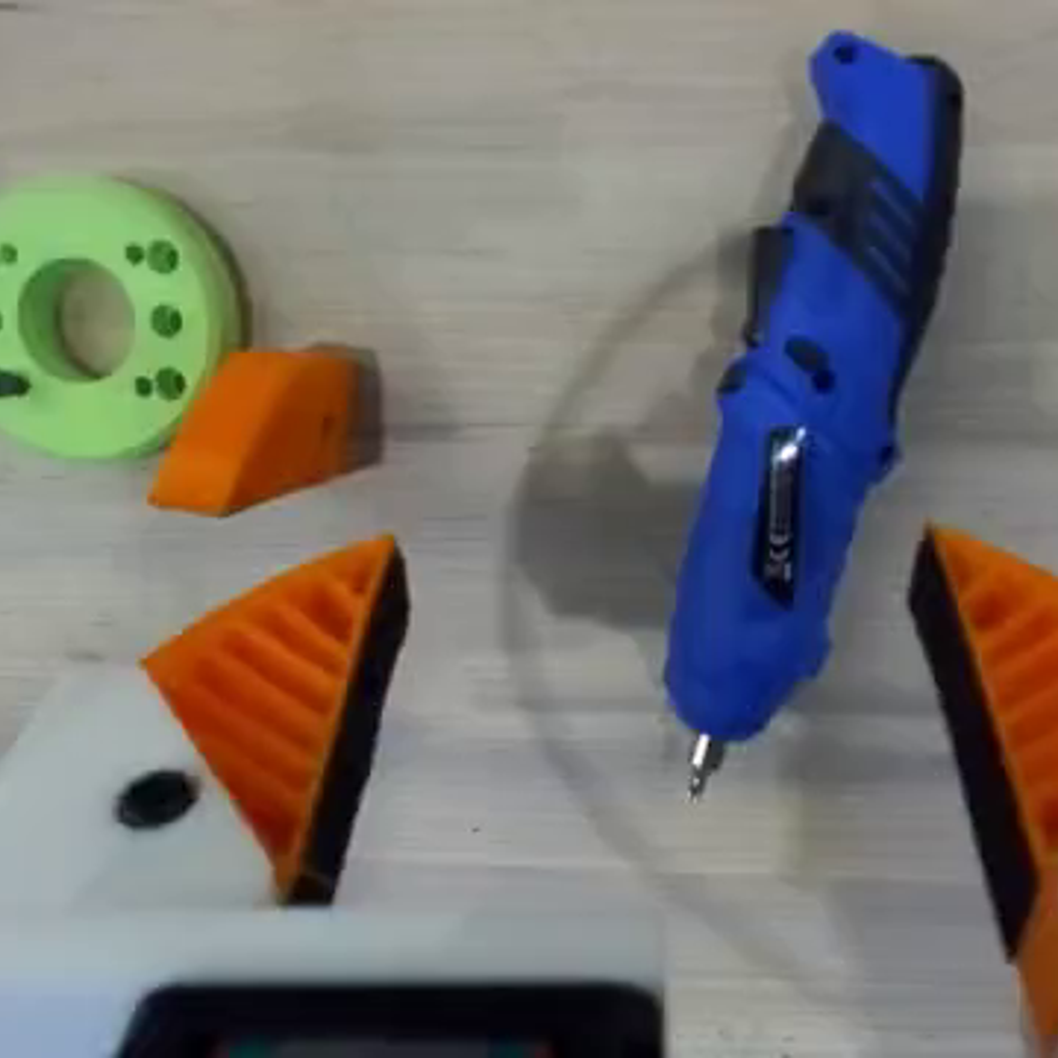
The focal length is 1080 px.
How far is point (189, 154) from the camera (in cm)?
34.1
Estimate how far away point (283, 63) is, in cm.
33.5
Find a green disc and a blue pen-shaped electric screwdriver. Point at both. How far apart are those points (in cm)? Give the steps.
Green disc: pixel (72, 221), depth ≈ 32.6 cm
Blue pen-shaped electric screwdriver: pixel (847, 260), depth ≈ 29.6 cm
Difference in the image plane ≈ 23.1 cm
Depth difference = 32.6 - 29.6 = 3.0 cm
Straight-line distance = √(difference in the image plane² + depth difference²) = √(23.1² + 3.0²) = 23.3 cm
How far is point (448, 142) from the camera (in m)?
0.336
